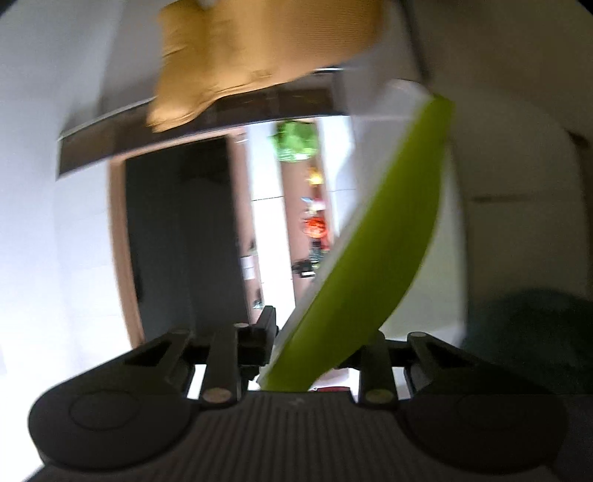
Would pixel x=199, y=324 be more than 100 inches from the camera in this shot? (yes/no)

no

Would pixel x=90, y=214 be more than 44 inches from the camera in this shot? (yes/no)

yes

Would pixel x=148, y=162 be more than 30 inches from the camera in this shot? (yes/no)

yes

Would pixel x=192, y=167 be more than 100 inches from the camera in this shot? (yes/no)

no

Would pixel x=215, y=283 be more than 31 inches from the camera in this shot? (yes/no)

yes

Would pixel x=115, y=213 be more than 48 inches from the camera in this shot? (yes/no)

yes

